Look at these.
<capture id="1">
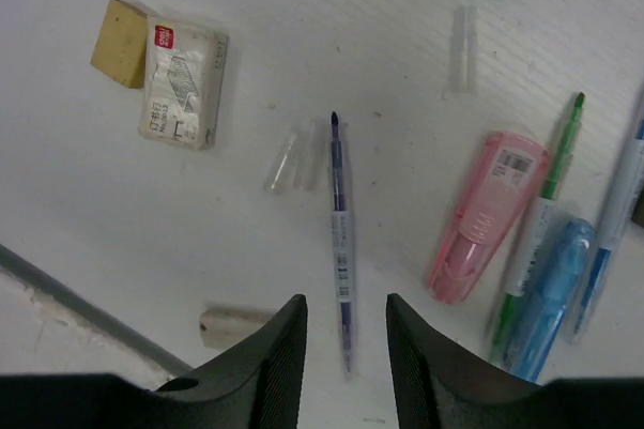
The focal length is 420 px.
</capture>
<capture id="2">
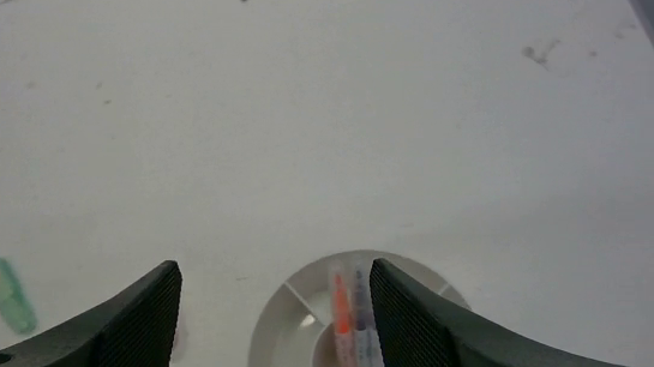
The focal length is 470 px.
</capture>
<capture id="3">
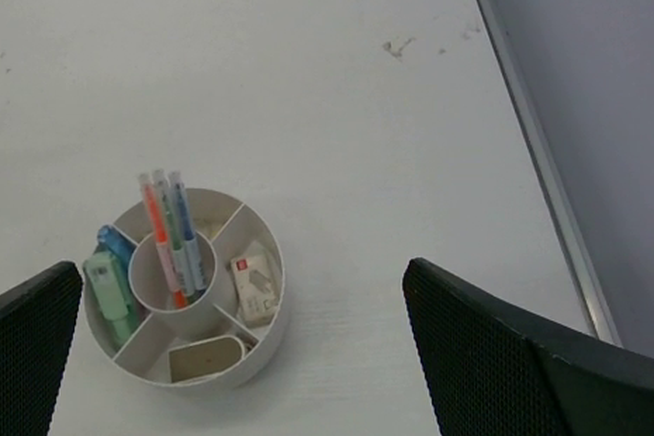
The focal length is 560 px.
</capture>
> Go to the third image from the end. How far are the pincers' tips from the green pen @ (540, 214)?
about 9.8 cm
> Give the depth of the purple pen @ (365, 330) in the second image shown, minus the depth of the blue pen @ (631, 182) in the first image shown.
8.5 cm
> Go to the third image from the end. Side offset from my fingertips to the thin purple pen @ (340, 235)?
0.4 cm to the left
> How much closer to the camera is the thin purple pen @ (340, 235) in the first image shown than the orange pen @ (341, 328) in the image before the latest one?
5.3 cm
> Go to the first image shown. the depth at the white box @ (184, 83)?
about 18.6 cm
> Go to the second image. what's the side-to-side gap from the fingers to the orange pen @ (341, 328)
3.6 cm to the right
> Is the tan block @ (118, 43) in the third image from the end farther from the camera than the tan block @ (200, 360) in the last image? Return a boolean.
false
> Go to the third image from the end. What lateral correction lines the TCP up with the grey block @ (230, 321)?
6.5 cm to the left
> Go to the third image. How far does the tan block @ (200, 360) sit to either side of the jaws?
3.2 cm to the left
